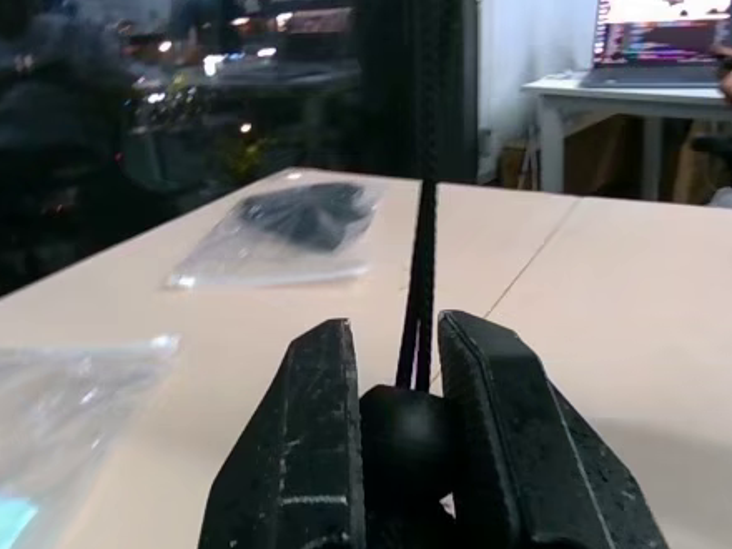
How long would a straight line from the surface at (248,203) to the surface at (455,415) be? 636 mm
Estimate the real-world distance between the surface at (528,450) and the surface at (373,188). 681 mm
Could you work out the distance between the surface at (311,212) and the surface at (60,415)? 328 mm
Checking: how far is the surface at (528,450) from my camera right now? 66 mm
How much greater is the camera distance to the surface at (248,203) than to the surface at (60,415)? 311 mm
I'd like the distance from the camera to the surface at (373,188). 738 mm
